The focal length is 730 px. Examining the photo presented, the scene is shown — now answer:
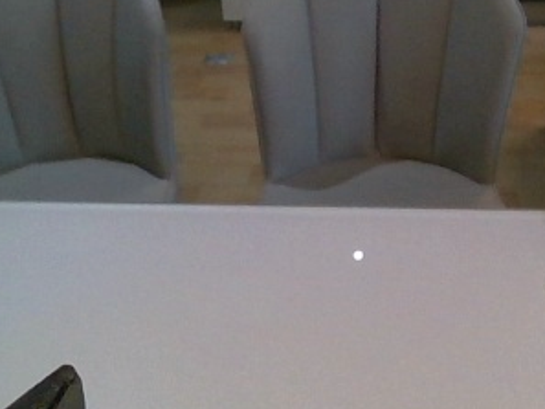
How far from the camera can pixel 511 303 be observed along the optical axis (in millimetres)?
648

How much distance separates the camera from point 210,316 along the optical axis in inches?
25.95

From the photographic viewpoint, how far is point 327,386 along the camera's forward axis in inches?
22.58

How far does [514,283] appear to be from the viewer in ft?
2.200

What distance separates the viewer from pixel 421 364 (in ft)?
1.930

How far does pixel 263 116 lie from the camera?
1296 millimetres

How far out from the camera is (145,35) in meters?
1.277

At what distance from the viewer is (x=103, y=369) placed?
0.607 m
